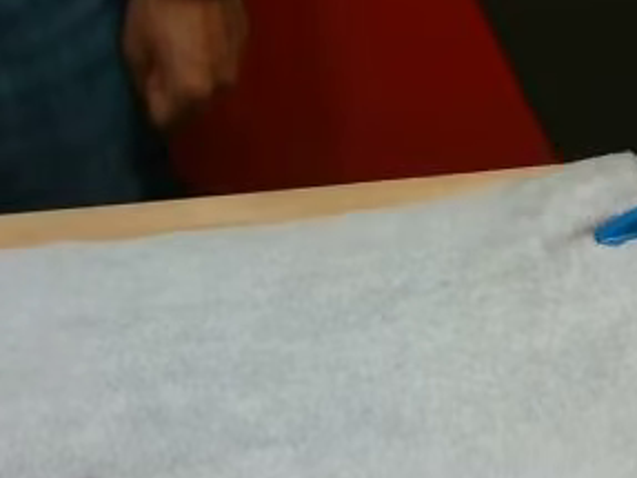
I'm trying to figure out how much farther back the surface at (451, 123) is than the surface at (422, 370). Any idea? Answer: Roughly 16.5 in.
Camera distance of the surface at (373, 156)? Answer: Roughly 42.9 in.
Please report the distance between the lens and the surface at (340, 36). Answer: Roughly 40.5 in.
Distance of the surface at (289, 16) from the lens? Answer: Roughly 40.1 in.
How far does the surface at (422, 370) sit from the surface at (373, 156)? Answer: Roughly 17.9 in.
